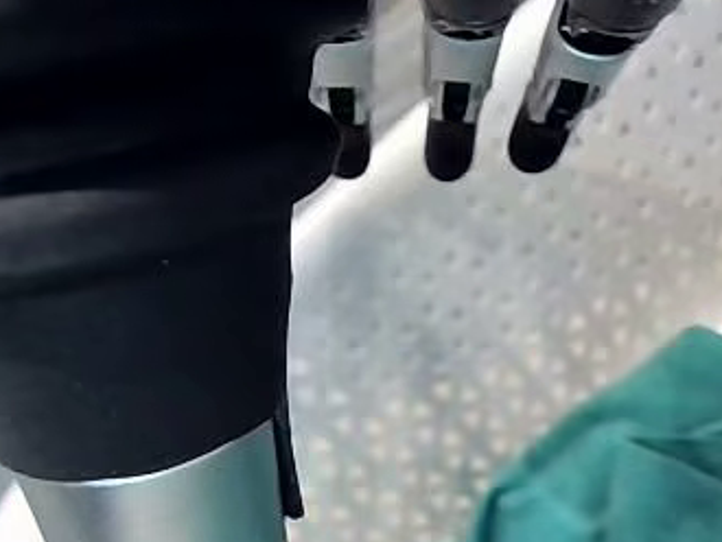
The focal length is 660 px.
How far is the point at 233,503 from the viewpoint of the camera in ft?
0.217

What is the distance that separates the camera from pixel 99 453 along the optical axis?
6.1 centimetres

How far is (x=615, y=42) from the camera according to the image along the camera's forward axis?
0.388 feet

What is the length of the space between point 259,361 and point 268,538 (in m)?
0.021

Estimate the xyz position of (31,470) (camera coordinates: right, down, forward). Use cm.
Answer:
(-3.2, 1.9, 6.4)

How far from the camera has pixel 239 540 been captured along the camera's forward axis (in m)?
0.067

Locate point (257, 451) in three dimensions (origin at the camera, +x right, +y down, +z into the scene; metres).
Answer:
(-0.011, 0.019, 0.067)

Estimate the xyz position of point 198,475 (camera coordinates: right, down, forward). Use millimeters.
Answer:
(-16, 20, 63)

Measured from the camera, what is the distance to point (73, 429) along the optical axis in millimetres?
60

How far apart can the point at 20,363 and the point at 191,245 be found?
0.019 metres

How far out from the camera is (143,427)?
6.0cm

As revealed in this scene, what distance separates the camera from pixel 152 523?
63 millimetres

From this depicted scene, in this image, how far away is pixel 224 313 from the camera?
0.060 metres

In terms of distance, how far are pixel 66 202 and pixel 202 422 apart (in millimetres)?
23

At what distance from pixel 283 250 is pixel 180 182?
14 mm

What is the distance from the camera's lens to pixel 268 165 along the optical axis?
0.196 feet
